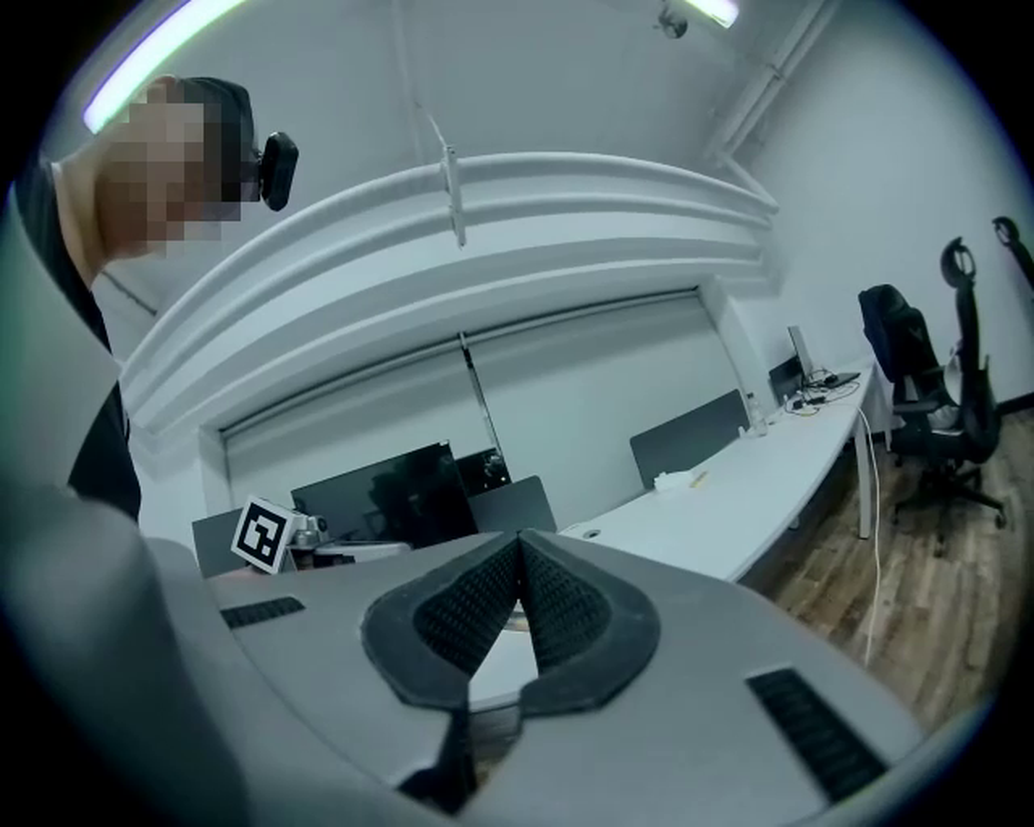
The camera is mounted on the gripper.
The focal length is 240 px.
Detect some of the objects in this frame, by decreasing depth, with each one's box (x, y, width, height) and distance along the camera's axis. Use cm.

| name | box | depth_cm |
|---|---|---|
| black computer monitor | [457, 449, 54, 48] | 116.2 |
| gray desk divider panel | [630, 389, 120, 100] | 99.1 |
| gray desk divider panel | [469, 476, 88, 57] | 86.9 |
| black computer monitor | [291, 443, 186, 105] | 70.1 |

